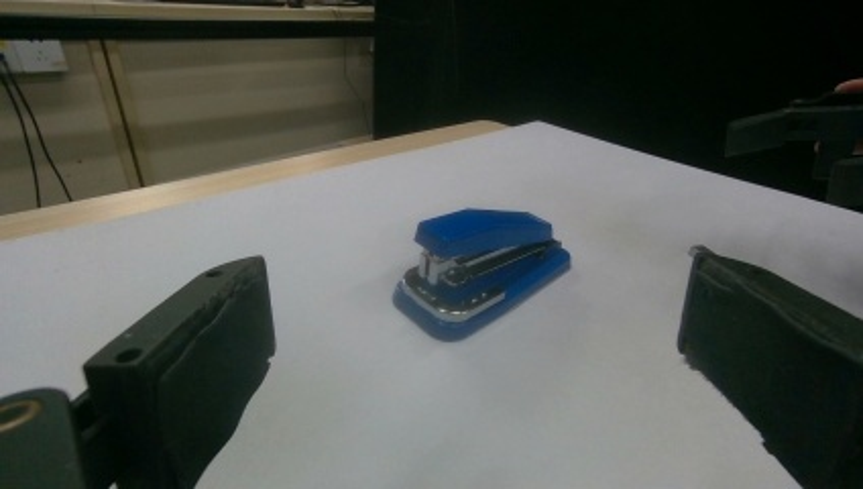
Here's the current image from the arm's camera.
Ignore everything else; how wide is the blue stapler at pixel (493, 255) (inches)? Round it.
3
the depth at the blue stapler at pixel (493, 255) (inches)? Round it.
11
